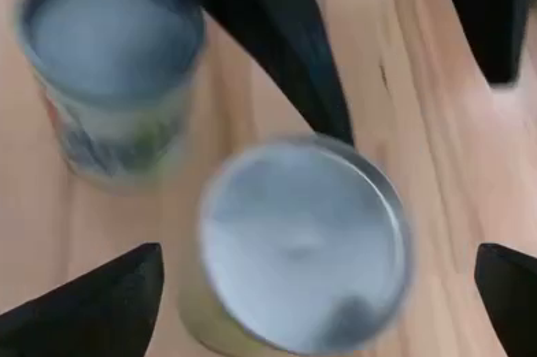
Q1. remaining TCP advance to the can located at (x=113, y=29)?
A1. 7.6 cm

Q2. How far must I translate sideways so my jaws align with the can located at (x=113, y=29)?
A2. left by 7.4 cm

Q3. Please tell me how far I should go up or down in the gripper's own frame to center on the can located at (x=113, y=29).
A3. up by 5.2 cm

